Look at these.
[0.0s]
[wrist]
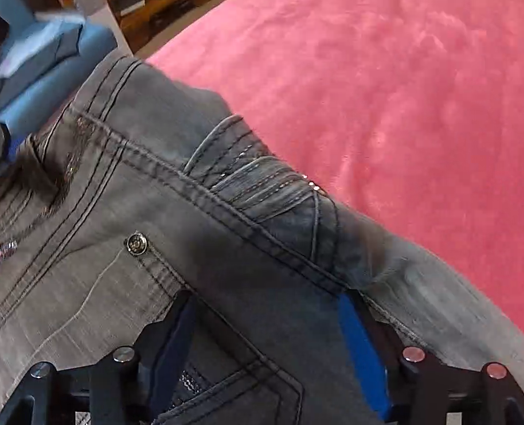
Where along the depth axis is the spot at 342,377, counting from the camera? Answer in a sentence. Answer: Its depth is about 10.4 cm.
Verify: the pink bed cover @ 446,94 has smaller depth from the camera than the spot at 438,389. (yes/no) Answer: no
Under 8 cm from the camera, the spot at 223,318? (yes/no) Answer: no
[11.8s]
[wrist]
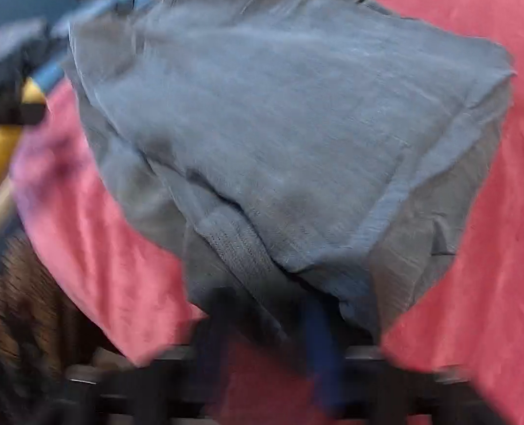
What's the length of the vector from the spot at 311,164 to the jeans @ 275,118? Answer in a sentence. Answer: It comes to 3.1 cm.
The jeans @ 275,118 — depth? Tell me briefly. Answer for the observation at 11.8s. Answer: Around 12.6 cm.
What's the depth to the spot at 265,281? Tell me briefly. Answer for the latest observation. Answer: 10.2 cm from the camera.
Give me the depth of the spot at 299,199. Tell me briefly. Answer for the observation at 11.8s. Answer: Roughly 10.6 cm from the viewpoint.
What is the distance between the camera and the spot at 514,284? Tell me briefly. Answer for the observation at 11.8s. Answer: Close to 10.7 cm.
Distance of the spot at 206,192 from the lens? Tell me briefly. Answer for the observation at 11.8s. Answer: Depth: 12.3 cm.
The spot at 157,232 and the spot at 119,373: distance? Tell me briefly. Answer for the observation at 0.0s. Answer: 7.6 cm or so.
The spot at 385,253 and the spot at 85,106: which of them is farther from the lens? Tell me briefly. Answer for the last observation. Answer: The spot at 85,106.
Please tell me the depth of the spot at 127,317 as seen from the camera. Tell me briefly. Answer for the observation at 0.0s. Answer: Roughly 12.1 cm from the viewpoint.
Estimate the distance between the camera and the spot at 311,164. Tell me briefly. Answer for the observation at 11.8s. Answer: Around 11.1 cm.
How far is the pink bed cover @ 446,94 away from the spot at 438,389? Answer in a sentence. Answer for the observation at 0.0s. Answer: They're about 18.0 cm apart.
